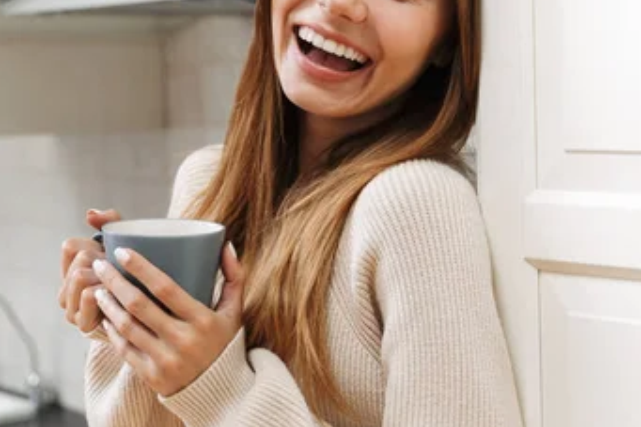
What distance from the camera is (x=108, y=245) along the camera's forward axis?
1.04 metres

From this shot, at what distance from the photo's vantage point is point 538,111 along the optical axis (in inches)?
39.2

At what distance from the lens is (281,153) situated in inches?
51.2

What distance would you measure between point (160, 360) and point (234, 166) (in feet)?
1.03

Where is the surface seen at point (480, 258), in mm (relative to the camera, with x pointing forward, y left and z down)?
(1042, -126, 35)

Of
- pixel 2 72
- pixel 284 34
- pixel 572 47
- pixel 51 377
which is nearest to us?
pixel 572 47

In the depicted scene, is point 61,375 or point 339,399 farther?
point 61,375

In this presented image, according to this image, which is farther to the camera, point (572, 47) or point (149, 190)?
point (149, 190)

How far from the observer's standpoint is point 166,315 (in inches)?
40.8

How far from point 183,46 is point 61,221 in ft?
1.66

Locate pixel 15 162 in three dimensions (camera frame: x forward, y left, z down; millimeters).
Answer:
(2735, 631, -105)

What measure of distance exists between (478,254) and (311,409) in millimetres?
219

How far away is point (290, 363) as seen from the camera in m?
1.14

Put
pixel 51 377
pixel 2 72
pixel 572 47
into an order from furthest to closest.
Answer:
pixel 51 377 > pixel 2 72 > pixel 572 47

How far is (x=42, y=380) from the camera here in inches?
104

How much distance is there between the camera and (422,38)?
1128mm

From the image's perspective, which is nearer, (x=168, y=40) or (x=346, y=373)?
(x=346, y=373)

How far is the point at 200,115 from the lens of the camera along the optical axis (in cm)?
226

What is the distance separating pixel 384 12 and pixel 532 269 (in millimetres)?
262

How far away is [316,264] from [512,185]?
0.19m

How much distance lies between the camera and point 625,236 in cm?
93

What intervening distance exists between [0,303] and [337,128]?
1618 mm

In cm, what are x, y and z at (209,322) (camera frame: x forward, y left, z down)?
(105, 9, 9)
